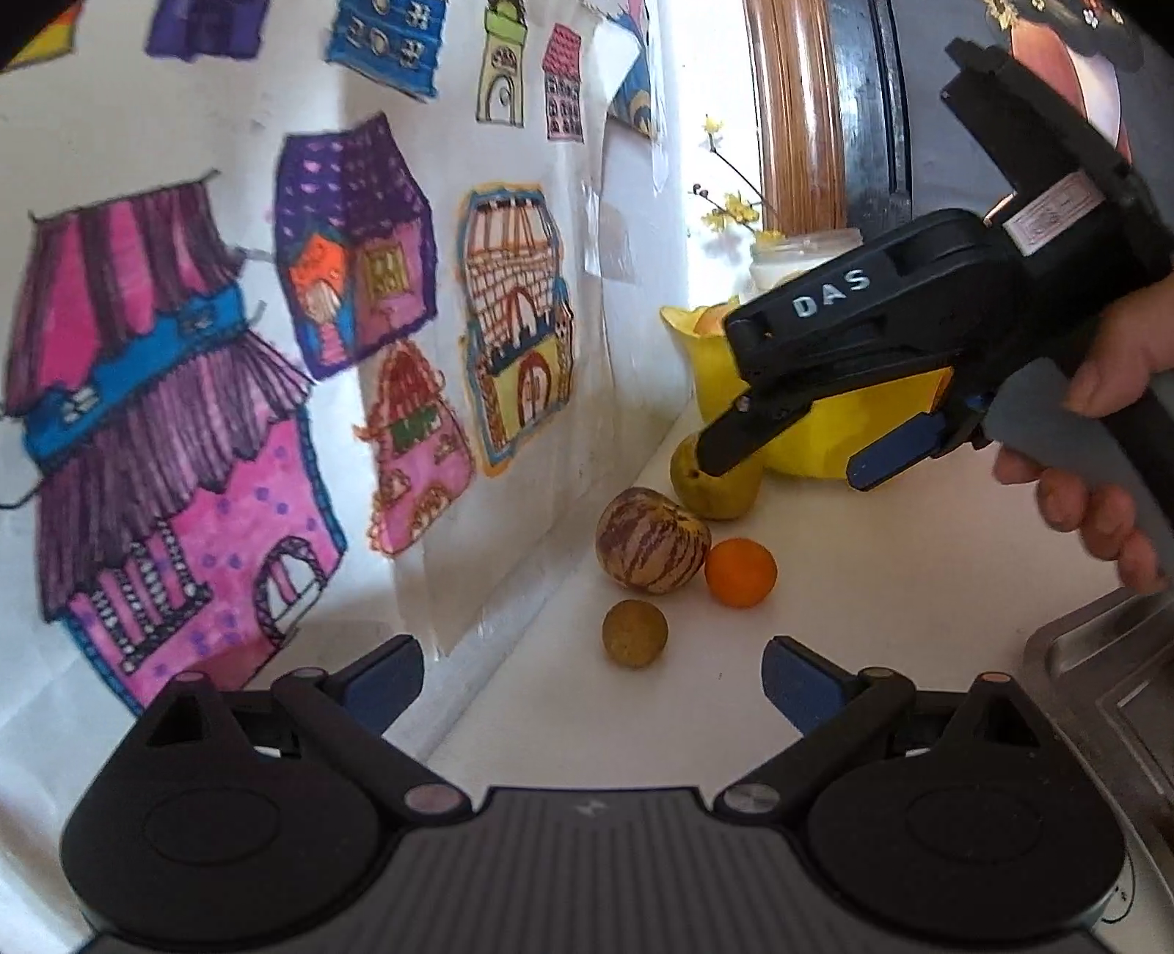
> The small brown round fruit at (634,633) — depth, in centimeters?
20.8 cm
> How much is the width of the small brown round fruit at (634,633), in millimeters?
27 mm
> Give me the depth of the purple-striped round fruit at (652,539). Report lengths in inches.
9.2 in
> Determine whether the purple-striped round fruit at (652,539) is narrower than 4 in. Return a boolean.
true
